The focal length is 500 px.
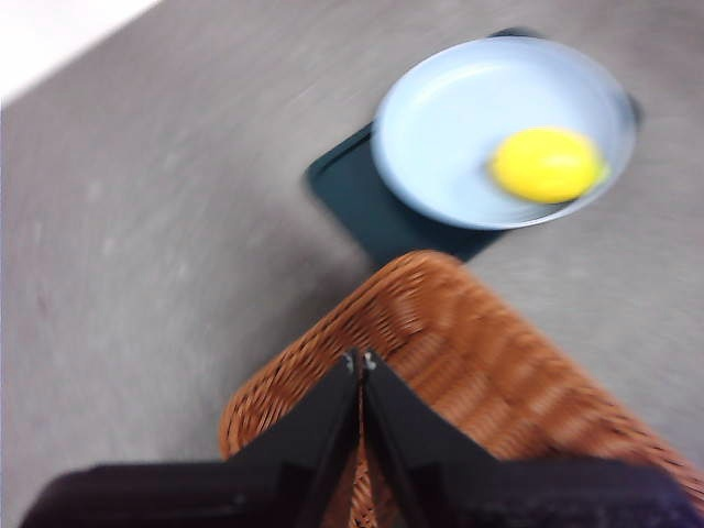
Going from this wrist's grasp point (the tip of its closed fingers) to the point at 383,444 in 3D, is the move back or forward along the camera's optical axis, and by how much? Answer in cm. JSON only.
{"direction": "back", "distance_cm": 4.0}

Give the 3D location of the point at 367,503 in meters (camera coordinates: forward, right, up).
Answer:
(0.337, 0.005, -0.160)

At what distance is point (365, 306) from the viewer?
350mm

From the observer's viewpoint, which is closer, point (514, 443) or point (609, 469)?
point (609, 469)

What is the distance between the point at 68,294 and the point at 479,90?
0.427 m

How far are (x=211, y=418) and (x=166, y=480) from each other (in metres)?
0.361

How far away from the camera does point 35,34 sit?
1.826ft

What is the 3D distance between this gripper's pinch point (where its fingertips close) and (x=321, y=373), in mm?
232

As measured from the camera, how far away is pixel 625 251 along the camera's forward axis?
1.301ft

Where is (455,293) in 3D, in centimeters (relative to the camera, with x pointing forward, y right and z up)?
(34.4, 6.6, -2.0)

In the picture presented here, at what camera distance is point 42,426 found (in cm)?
40.9

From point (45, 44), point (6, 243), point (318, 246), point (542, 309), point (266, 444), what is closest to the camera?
point (266, 444)

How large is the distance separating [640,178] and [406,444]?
1.379 feet

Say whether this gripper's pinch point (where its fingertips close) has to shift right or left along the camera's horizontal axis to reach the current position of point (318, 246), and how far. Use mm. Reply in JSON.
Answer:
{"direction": "left", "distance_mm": 37}

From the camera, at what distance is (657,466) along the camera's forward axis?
0.278 m

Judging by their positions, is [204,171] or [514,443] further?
[204,171]

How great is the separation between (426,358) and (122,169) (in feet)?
1.202

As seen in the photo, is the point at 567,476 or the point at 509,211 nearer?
the point at 567,476

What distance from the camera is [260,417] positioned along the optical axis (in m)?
0.334

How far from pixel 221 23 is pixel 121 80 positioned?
133 millimetres

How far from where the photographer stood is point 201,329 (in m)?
0.424

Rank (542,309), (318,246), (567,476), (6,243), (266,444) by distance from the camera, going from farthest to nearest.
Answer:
(6,243) > (318,246) > (542,309) > (266,444) > (567,476)

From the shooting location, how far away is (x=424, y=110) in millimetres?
477

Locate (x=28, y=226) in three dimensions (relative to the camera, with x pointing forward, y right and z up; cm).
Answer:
(50.4, -33.3, 3.9)

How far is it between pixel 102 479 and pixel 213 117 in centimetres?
52.2

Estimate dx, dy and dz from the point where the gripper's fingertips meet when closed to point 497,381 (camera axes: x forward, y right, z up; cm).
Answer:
(21.7, 9.6, -5.5)

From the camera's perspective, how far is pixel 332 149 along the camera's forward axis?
1.564ft
